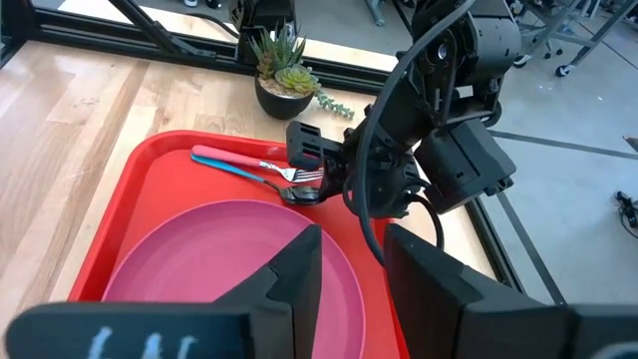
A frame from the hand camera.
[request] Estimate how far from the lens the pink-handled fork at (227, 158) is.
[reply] Around 45.5cm.
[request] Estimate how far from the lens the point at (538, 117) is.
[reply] Around 270.1cm.
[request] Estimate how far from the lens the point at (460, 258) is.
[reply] Around 45.6cm.
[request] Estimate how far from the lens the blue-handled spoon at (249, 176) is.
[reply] Around 44.6cm.
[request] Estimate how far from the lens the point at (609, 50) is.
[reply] Around 437.0cm.
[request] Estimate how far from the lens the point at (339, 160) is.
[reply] Around 35.7cm.
